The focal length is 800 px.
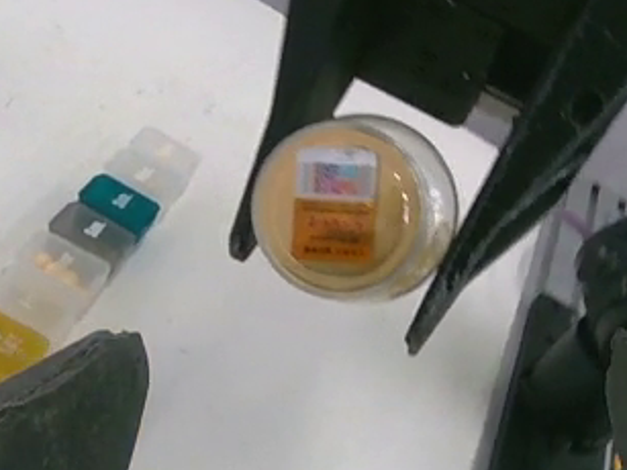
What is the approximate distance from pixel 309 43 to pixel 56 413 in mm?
129

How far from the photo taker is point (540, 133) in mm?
200

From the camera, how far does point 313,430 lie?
417 mm

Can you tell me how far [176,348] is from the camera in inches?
16.50

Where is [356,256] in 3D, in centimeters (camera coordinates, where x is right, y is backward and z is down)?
(1.0, -17.7, 0.5)

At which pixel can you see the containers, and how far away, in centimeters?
(54, 280), 39.4 centimeters

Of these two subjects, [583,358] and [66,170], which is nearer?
[583,358]

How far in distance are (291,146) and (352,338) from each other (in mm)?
304

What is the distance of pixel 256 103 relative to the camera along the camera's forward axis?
60.2 centimetres

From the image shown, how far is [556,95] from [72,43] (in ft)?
1.450

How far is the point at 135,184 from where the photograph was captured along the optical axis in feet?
1.502

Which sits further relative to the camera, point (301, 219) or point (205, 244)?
point (205, 244)

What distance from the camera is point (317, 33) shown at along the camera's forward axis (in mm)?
211

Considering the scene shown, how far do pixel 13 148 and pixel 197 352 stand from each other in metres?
0.165

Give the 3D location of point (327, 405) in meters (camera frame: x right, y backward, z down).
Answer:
(0.008, -0.431, 0.092)

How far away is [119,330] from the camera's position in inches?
16.27

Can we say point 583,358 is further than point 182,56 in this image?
No

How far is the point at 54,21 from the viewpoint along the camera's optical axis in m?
0.572
